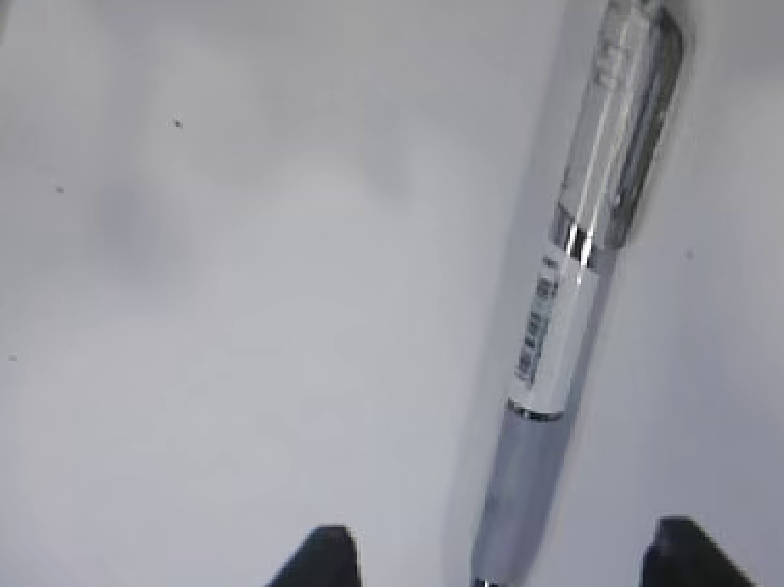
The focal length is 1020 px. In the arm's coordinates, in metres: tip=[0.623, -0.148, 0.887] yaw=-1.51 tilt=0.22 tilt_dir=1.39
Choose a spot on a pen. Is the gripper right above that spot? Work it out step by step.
Pen: at (637, 54)
Going straight down, the gripper lands at: (574, 317)
Gap right in the picture ≈ 0.009 m
Gap up in the picture ≈ 0.049 m
Picture right, in the arm's axes = (cos(yaw), sin(yaw)) = (cos(-1.51), sin(-1.51)) = (0.061, -0.998)
Picture up, in the arm's axes = (-sin(yaw), cos(yaw)) = (0.998, 0.061)
Move = gap right × picture right + gap up × picture up = 0.009 × (0.061, -0.998) + 0.049 × (0.998, 0.061) = (0.049, -0.006) m
Goal = tip + move = (0.623, -0.148) + (0.049, -0.006) = (0.672, -0.154) m
Length of the move = √(0.049² + (-0.006)²) = 0.049 m
Lined up (within 0.02 m)? 0.049 ≥ 0.02, so no
